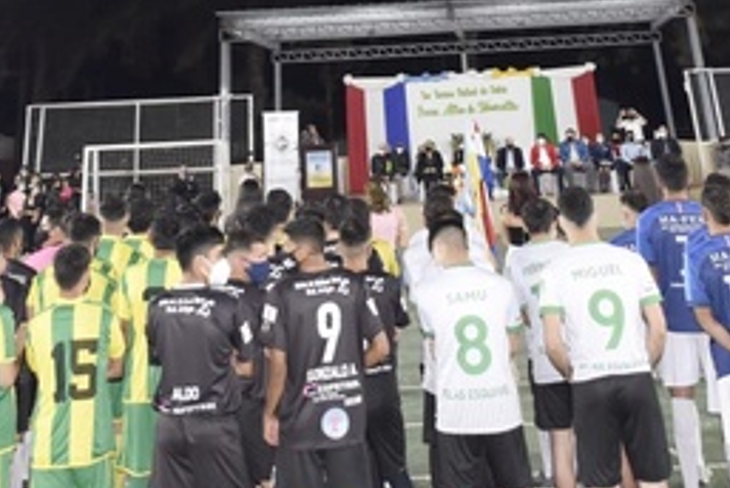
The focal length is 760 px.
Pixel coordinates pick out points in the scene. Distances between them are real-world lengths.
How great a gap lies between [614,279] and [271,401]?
68.4 inches

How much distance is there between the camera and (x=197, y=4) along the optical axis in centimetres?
2080

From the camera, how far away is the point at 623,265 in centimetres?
373

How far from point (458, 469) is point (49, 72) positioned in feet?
67.3

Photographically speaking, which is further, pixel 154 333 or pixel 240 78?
pixel 240 78

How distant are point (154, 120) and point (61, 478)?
51.6 feet

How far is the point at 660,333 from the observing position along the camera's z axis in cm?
366

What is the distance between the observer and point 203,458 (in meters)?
3.61

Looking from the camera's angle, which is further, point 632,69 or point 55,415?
point 632,69

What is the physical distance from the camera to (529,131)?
1762 cm

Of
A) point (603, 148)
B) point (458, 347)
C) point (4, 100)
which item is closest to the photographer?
point (458, 347)

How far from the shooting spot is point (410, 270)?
5.12 m

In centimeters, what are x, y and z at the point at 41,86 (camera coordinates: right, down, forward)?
(-924, -454, 2086)

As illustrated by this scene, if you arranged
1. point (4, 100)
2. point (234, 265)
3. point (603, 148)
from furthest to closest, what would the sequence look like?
1. point (4, 100)
2. point (603, 148)
3. point (234, 265)

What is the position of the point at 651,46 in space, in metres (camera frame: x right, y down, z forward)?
(7.72, -5.39, 20.06)

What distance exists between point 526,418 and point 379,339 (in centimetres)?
410

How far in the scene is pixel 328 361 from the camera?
3.64 metres

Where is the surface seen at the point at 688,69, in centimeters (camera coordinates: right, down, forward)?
(810, -445, 1876)

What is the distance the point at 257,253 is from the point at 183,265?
2.10 ft

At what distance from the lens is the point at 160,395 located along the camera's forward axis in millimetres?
3611

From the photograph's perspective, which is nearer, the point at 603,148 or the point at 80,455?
the point at 80,455

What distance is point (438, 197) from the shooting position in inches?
204

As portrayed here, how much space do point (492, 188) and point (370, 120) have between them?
3993mm
